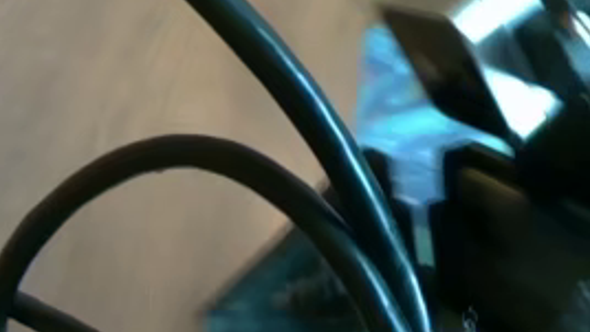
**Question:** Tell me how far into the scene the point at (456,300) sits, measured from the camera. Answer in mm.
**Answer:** approx. 232 millimeters

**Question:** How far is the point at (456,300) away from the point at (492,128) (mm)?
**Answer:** approx. 77 millimeters

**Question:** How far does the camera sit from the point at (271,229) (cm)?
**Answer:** approx. 57.1 centimeters

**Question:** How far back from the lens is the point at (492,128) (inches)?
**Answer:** approx. 7.0 inches

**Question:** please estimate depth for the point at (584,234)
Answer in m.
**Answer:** approx. 0.174 meters

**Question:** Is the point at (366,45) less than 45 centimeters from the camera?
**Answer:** no

